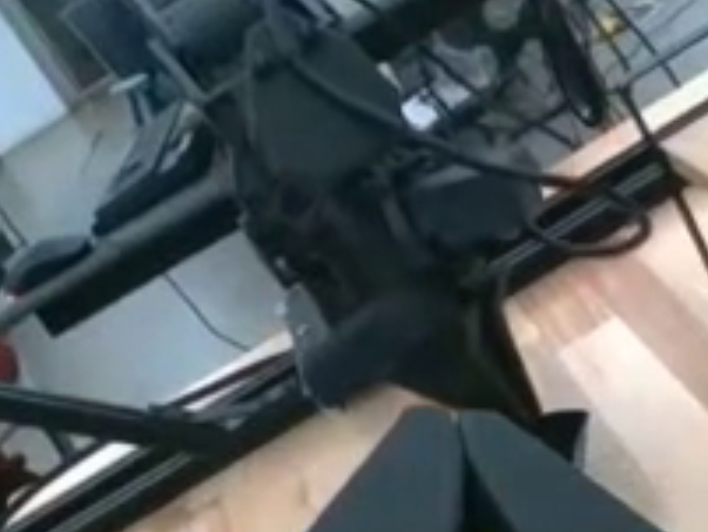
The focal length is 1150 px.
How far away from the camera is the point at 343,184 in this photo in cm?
48.9

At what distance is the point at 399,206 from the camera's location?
498mm

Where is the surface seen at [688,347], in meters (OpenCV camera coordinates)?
(0.180, 0.044, 0.615)

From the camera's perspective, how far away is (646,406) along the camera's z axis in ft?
1.929

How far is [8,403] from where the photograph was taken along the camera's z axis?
0.768 metres

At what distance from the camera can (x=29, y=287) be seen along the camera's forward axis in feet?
4.307

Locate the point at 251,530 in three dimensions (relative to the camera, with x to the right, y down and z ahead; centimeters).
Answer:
(-6.4, 16.3, 70.2)

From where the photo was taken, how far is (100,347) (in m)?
1.315

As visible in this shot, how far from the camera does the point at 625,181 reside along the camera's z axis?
807 millimetres

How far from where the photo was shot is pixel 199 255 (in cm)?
130.6

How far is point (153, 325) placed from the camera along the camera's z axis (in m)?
1.316

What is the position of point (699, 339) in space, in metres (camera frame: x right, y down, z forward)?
(0.186, 0.040, 0.615)
